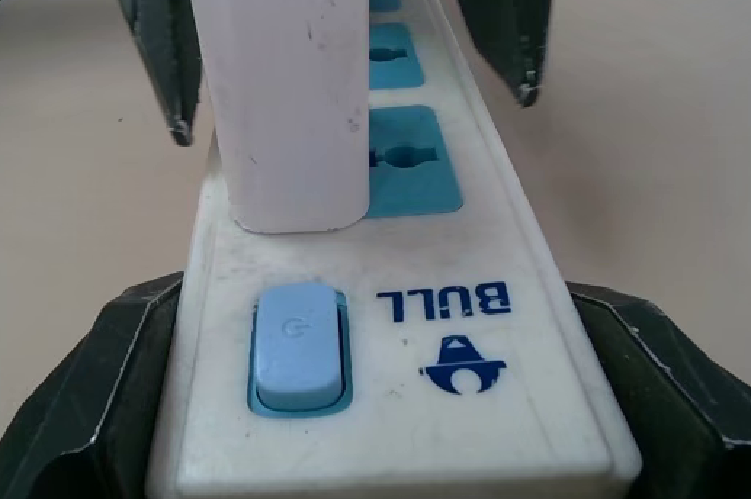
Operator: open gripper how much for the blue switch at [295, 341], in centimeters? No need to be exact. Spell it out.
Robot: one centimetre
